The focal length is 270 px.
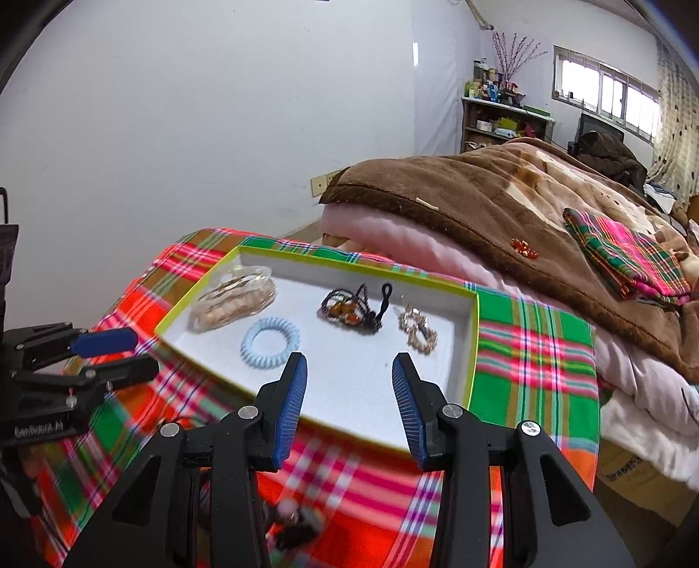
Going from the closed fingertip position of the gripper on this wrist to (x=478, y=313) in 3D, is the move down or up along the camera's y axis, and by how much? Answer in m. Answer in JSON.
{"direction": "up", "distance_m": 0.020}

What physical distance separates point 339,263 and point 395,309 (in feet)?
0.24

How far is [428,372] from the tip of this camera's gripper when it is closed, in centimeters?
10.5

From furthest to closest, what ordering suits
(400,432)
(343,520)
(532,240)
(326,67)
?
(326,67) → (532,240) → (400,432) → (343,520)

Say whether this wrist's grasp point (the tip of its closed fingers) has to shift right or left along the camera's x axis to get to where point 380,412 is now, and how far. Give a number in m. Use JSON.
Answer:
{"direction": "right", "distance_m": 0.024}

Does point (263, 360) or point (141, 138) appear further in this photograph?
point (141, 138)

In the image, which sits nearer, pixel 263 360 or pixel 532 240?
pixel 263 360

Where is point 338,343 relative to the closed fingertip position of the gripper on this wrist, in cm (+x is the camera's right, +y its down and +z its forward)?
(-0.9, 0.8, 10.5)

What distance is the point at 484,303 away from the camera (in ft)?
0.84

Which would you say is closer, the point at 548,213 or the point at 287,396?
the point at 287,396

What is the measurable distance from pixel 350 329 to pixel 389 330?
0.04m

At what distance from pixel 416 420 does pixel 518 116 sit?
2.36 meters

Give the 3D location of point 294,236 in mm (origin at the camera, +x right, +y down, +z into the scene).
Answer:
(-245, -264, 1207)

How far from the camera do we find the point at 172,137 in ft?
2.06

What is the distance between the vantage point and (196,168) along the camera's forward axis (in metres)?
0.75

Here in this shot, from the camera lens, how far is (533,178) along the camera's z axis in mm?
548

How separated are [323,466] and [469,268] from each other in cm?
31.5

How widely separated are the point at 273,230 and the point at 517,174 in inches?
37.36

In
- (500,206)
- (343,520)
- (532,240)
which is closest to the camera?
(343,520)

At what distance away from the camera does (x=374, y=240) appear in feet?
1.41

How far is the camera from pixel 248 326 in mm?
256

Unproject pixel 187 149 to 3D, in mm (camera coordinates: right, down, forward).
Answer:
(-536, -482, 691)

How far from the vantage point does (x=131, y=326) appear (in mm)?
258

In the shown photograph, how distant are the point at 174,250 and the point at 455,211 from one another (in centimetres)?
46.2

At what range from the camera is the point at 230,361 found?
0.23m

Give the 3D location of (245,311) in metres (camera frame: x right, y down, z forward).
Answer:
(-0.103, 0.019, 0.260)

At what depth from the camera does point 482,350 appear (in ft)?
0.71
